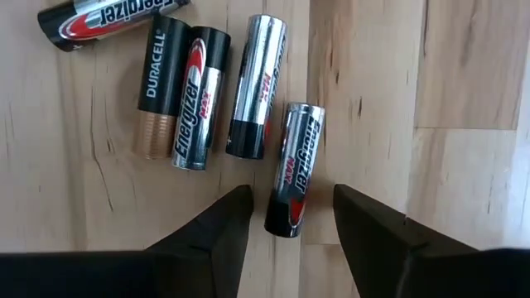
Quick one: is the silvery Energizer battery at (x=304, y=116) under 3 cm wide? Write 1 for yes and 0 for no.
1
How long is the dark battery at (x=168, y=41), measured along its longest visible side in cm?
4.6 cm
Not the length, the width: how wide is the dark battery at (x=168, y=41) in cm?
1.3 cm
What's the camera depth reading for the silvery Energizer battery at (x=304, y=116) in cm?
8.9 cm
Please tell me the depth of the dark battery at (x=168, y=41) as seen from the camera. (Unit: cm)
8.5 cm
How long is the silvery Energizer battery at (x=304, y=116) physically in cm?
4.6 cm
